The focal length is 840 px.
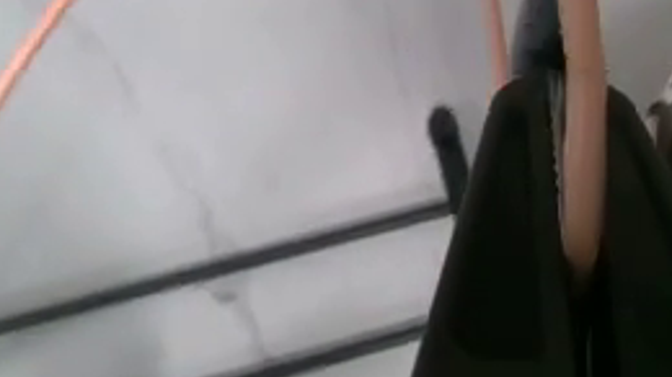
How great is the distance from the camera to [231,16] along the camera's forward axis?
3.929 feet

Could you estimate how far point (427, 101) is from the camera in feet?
3.75

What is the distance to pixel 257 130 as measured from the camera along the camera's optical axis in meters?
1.17

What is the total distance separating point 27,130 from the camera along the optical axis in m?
1.20

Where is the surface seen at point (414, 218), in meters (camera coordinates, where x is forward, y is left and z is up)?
(1.107, -0.106, -0.039)

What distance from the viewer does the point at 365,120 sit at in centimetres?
115.0

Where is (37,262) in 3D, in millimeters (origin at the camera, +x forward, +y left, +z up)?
(1166, 374, -91)

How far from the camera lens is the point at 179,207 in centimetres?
115.7

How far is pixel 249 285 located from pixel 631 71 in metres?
0.59

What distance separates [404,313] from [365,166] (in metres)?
0.20

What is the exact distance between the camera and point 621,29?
1.12 metres

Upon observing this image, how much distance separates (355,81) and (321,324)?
0.33 metres

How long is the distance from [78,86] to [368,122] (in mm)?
394

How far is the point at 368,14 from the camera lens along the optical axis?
1.18 meters

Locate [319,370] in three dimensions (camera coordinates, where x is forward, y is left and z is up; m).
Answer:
(1.096, 0.016, -0.228)

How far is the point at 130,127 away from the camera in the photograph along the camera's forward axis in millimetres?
1185
